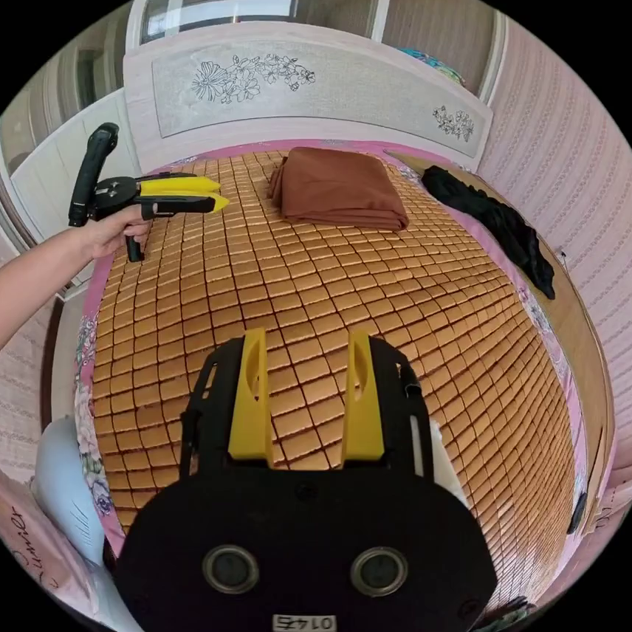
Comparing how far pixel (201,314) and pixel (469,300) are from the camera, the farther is pixel (469,300).
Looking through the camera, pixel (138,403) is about 15 cm away.
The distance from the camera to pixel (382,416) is 7 cm.
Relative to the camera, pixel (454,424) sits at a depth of 19 cm.
